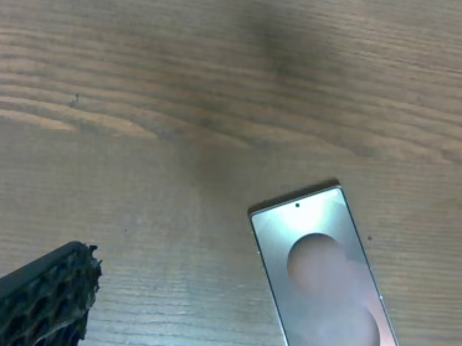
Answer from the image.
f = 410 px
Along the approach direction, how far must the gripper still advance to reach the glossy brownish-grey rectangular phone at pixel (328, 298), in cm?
13.6
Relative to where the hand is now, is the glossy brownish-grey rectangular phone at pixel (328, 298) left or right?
right
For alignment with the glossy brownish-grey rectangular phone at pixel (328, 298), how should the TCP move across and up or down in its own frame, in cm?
right 2.7, then down 16.8
